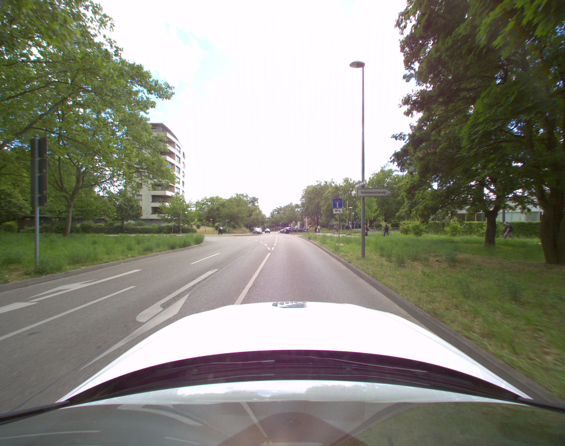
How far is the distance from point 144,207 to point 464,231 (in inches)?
2305

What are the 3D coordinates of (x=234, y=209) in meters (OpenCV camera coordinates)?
(-11.37, -2.70, 46.18)

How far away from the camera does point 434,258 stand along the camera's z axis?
329 inches

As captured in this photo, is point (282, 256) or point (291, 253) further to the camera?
point (291, 253)

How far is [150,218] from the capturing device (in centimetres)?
4916

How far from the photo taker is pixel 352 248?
10.6 meters

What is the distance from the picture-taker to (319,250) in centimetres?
1212

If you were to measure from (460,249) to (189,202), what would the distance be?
3847 centimetres

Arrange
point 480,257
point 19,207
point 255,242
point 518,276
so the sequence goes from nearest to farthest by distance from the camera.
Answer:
point 518,276 < point 480,257 < point 255,242 < point 19,207

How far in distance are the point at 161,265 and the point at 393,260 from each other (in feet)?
28.2

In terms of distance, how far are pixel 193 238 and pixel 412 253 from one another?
14762 millimetres

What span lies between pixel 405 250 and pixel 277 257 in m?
5.34

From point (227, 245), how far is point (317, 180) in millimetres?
59937

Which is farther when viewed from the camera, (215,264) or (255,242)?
(255,242)

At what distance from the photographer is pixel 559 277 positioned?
4.91 m

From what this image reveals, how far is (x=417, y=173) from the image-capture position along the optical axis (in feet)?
21.9

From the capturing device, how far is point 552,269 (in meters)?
5.73

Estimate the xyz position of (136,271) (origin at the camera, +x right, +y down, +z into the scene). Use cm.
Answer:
(-499, 165, 706)

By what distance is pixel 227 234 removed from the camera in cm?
3879

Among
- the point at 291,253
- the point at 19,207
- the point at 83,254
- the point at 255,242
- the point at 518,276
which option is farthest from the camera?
the point at 19,207

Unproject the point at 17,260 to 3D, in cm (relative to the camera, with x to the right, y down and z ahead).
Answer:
(-831, 118, 654)

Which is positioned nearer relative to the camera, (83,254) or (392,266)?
(392,266)

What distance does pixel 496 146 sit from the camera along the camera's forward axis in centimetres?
481
